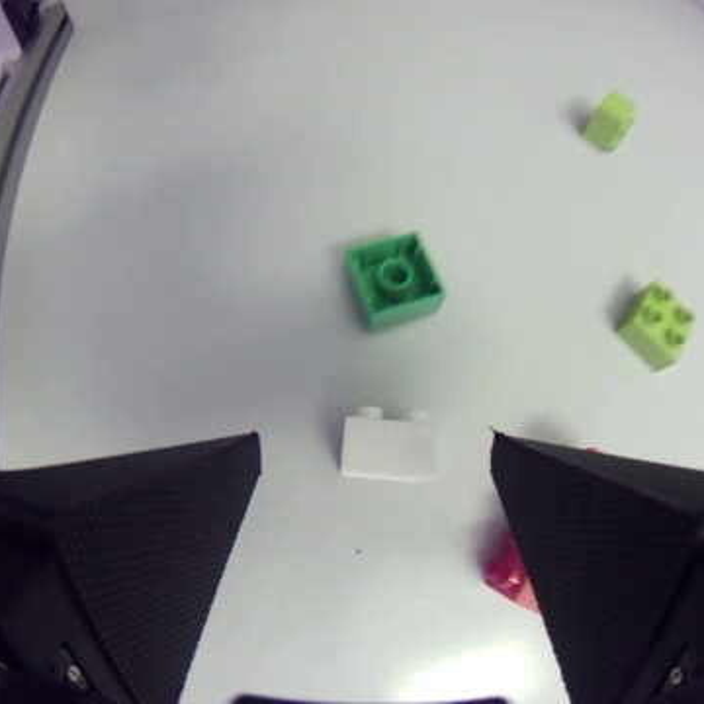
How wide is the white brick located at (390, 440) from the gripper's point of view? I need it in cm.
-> 2.0 cm
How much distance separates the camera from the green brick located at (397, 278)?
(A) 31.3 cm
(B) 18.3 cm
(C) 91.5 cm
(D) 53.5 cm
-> B
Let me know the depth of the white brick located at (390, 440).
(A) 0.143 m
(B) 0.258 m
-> A
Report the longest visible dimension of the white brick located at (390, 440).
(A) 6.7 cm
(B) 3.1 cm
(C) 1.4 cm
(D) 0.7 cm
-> B
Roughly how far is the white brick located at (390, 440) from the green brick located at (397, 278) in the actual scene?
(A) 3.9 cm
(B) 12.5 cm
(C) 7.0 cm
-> C
